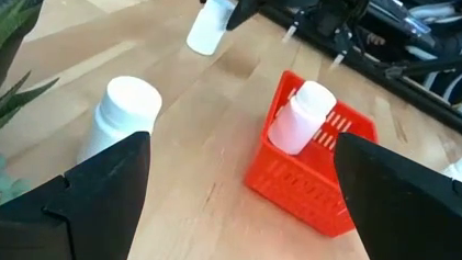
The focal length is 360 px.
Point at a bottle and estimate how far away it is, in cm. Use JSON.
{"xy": [301, 119], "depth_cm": 33.4}
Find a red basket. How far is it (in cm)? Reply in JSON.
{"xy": [296, 181], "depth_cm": 28.8}
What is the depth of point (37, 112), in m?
0.28
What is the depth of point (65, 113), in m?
0.29
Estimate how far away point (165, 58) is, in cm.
42.9
